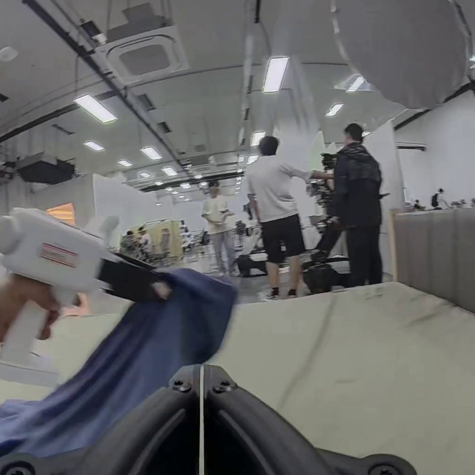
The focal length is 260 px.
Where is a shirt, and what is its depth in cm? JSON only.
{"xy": [268, 177], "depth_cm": 247.2}
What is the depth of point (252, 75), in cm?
603.5
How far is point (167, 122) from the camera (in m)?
8.210
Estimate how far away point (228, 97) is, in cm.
721.4
